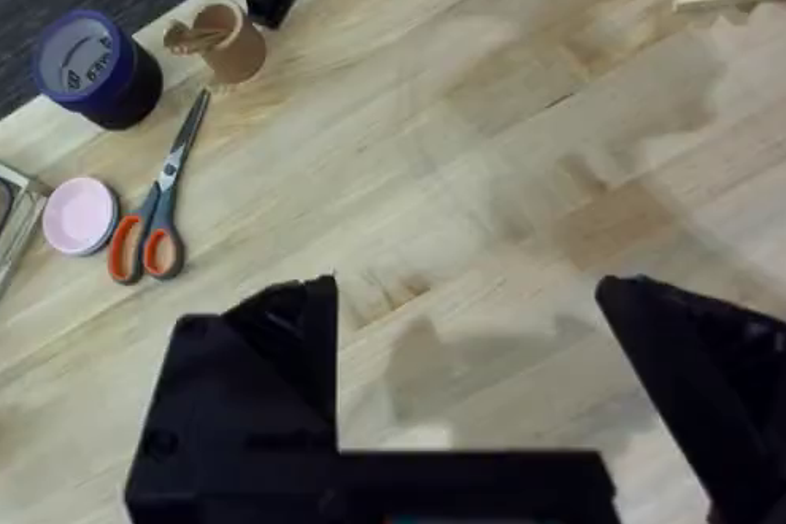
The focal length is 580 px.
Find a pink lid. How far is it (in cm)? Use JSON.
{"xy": [78, 218], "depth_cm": 58.5}
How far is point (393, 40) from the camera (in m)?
0.552
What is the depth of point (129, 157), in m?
0.600
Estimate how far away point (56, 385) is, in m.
0.561
